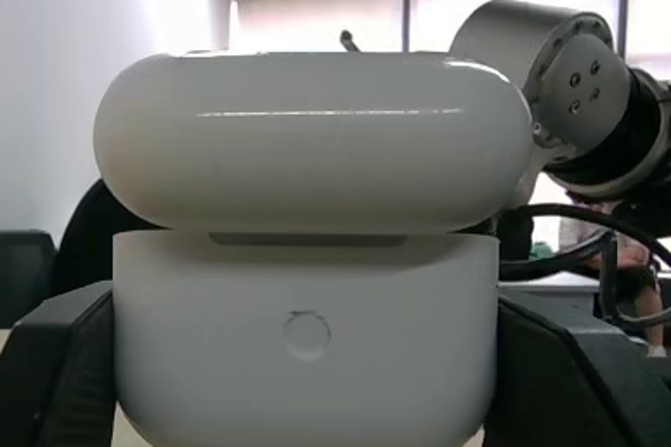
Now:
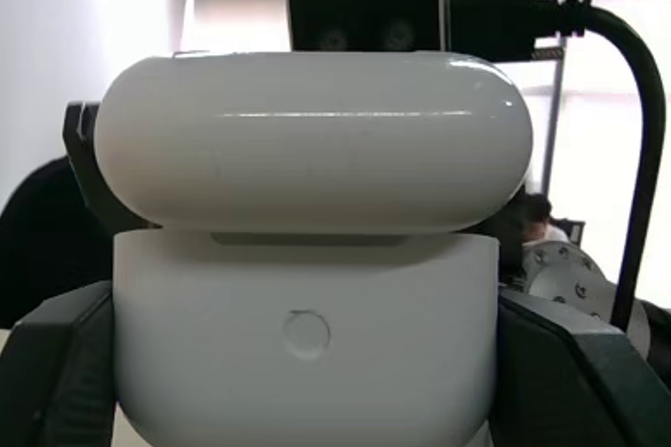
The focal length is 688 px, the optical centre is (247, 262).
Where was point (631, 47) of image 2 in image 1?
moved
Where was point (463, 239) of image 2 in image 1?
on the gripper
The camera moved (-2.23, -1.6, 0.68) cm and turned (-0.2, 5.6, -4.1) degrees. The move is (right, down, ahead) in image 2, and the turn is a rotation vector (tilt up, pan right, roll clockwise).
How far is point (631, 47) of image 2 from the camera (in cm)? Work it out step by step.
In image 1: it moved, so can't triangulate
Depth by eye ≈ 17.9 cm
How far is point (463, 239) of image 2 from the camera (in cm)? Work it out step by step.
In image 1: it moves with the camera, so can't triangulate
Depth by eye ≈ 8.6 cm
